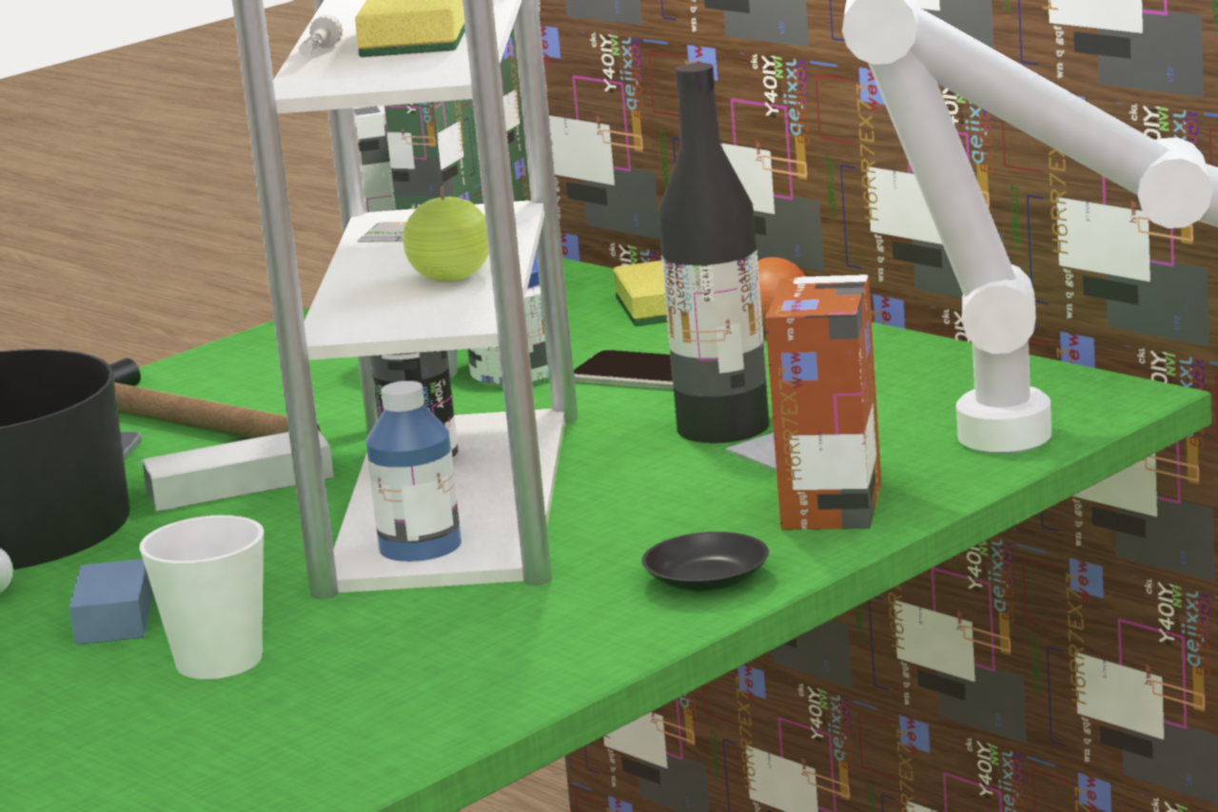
Input: What's the depth to the surface at (909,126)? (in m)
Output: 2.29 meters
Input: Estimate depth: the bottle seen at (412,478). (in m)
Output: 2.20 meters
Input: Estimate depth: the box seen at (110,602). (in m)
Output: 2.15 meters
